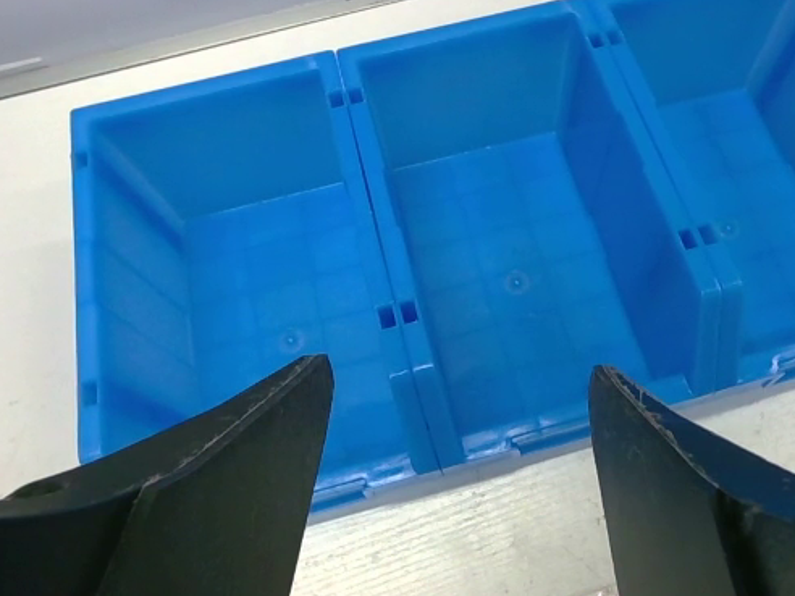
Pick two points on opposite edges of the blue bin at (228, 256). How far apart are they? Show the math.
Physical span ≈ 14.9 cm
Edges: (77, 336), (383, 265)
Apparent span = √((383 - 77)² + (336 - 265)²) = 314 px
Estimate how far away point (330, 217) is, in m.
0.447
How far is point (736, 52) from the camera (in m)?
0.441
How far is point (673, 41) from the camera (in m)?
0.415
